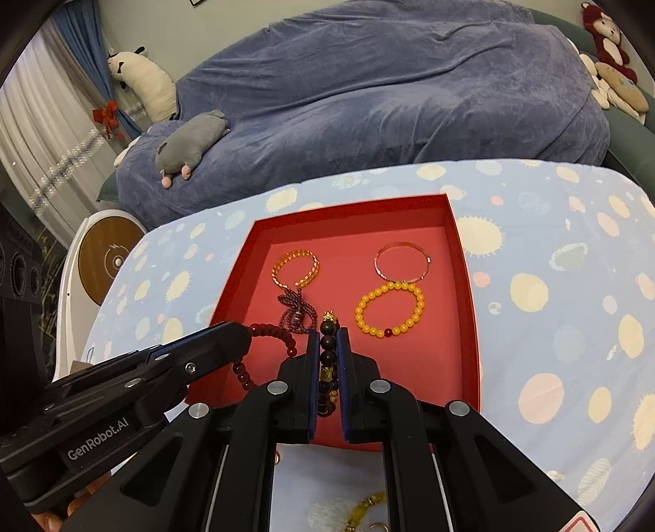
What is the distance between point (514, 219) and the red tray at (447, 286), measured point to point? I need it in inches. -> roughly 5.6 in
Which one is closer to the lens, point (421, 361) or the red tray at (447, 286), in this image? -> It looks like point (421, 361) is nearer.
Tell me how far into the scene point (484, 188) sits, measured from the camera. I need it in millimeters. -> About 298 mm from the camera.
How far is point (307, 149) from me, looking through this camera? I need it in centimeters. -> 77.0 cm, roughly.
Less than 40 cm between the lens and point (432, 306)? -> yes
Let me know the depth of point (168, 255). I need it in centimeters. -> Somewhere near 46.4 cm.
